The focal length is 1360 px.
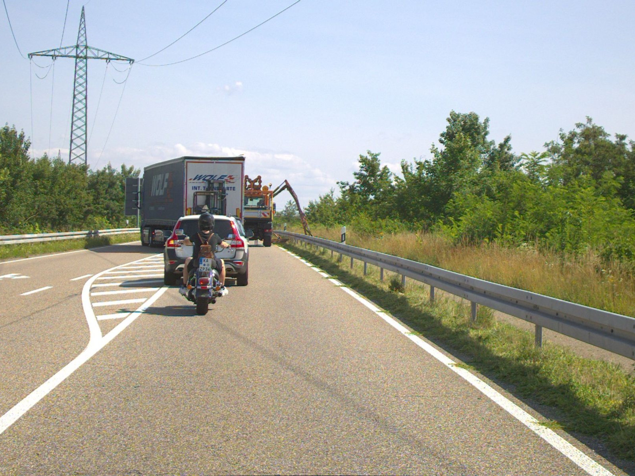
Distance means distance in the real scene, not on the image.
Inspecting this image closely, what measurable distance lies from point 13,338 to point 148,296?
28.2 ft

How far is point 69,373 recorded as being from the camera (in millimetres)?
12834

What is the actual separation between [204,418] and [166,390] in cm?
154

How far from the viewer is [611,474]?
320 inches

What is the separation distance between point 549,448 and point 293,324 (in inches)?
404

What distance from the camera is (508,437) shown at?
9428 mm

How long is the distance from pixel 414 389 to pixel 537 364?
207cm

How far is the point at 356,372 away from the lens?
13.3 m

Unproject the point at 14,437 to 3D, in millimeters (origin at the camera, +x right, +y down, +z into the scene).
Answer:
(-2046, 1338, 9166)

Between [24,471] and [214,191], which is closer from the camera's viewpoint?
[24,471]

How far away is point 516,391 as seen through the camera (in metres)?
11.9

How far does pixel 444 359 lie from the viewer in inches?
576

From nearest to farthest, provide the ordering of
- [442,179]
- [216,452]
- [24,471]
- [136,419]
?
[24,471] → [216,452] → [136,419] → [442,179]

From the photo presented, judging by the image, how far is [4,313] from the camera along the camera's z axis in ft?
66.2

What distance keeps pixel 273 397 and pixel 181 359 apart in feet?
10.6

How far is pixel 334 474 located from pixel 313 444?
105 centimetres

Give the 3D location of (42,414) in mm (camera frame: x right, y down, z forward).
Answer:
(-2075, 1324, 10232)

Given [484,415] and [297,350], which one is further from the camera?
[297,350]

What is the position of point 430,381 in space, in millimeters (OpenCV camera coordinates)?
(1038, 1318, 12590)

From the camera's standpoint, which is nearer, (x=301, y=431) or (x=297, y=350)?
(x=301, y=431)

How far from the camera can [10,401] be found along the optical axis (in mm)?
10932

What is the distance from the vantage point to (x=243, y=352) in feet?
49.3

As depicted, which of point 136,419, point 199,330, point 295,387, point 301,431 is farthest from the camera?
point 199,330
